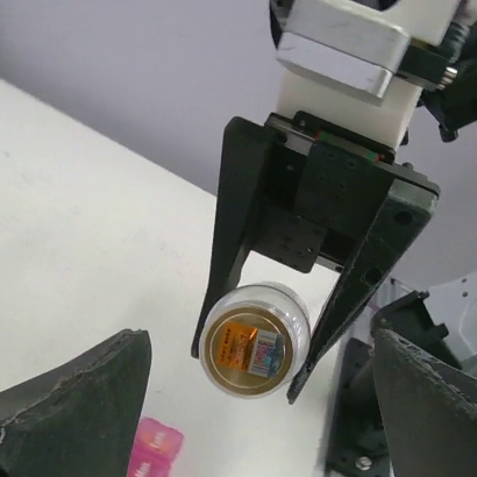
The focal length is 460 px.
grip width for the small round bottle at column 254, row 343: 46 mm
